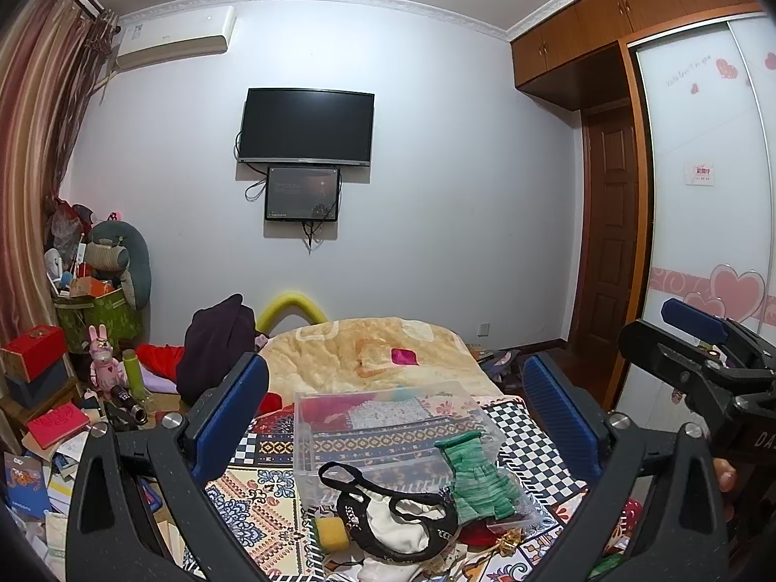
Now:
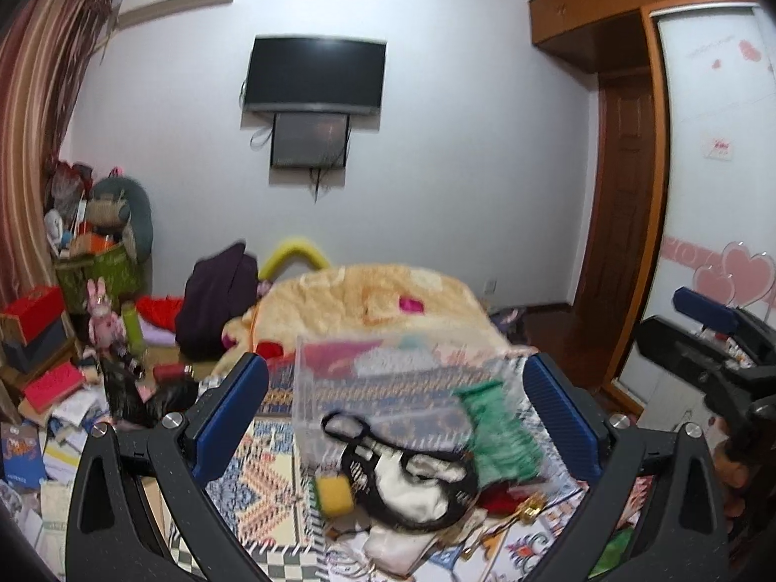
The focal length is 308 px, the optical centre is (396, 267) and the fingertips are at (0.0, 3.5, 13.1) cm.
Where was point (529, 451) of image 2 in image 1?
[506, 493]
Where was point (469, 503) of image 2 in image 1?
[450, 538]
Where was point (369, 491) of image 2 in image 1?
[361, 529]
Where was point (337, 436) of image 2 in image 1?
[333, 483]
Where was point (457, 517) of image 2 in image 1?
[439, 550]
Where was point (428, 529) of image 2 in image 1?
[414, 560]
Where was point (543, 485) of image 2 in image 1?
[521, 521]
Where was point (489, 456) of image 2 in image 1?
[467, 498]
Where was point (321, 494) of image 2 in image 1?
[320, 531]
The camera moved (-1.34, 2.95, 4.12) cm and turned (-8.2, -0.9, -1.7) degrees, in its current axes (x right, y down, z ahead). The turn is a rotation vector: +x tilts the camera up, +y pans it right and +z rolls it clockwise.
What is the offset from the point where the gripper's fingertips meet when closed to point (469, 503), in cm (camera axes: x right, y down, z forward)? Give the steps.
Same point in image 1: (450, 538)
Lens distortion: too large to triangulate
Depth by eye ≈ 19.2 cm
Right of the camera ≈ 5.9 cm
Down from the camera ≈ 19.3 cm
From the fingertips = (right, down, depth) - fingertips = (5.9, 19.3, 19.2) - (0.0, 3.5, 13.1) = (5.9, 15.8, 6.1) cm
Between the fingers? no
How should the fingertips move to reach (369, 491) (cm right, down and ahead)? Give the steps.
Same point in image 1: (361, 529)
Lens distortion: too large to triangulate
Depth by eye ≈ 19.9 cm
Right of the camera ≈ -2.2 cm
Down from the camera ≈ 18.0 cm
From the fingertips = (right, down, depth) - fingertips = (-2.2, 18.0, 19.9) - (0.0, 3.5, 13.1) = (-2.2, 14.5, 6.8) cm
Between the fingers? no
